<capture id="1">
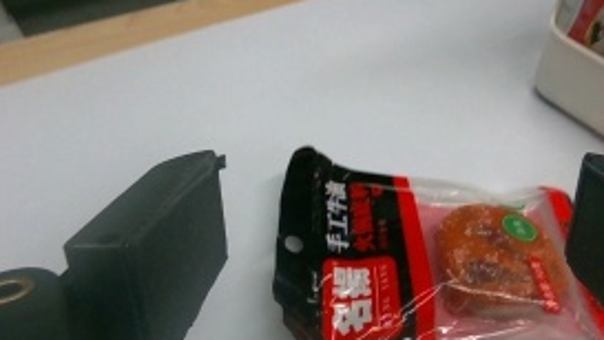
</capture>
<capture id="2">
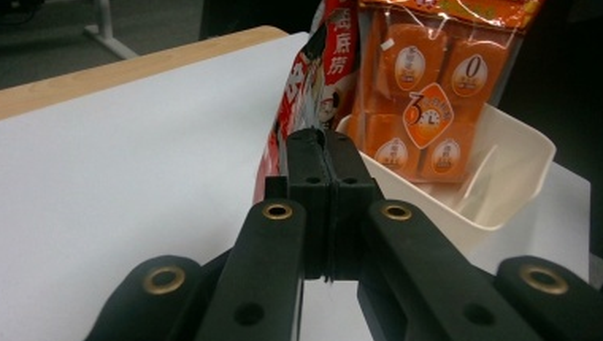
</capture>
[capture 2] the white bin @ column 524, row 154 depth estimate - 35 cm
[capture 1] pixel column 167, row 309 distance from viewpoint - 8 cm
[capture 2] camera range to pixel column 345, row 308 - 25 cm
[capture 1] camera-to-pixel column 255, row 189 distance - 25 cm
